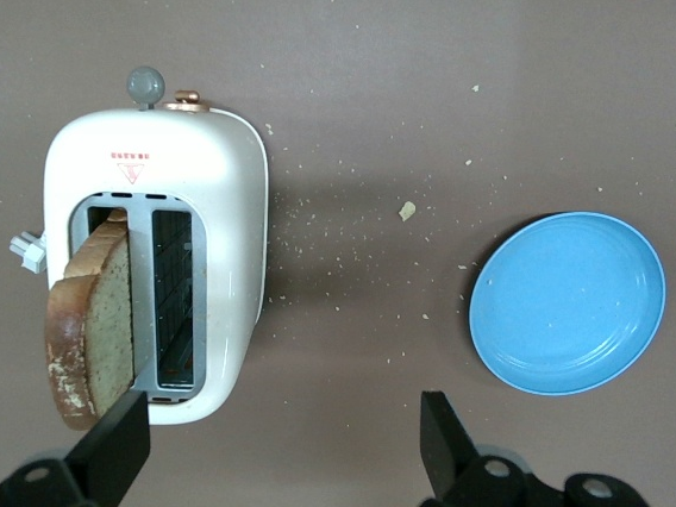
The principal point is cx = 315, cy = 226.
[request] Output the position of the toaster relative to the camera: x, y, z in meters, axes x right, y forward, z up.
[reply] (-0.083, 0.284, 0.038)
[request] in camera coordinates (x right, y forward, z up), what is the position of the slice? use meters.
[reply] (-0.119, 0.241, -0.052)
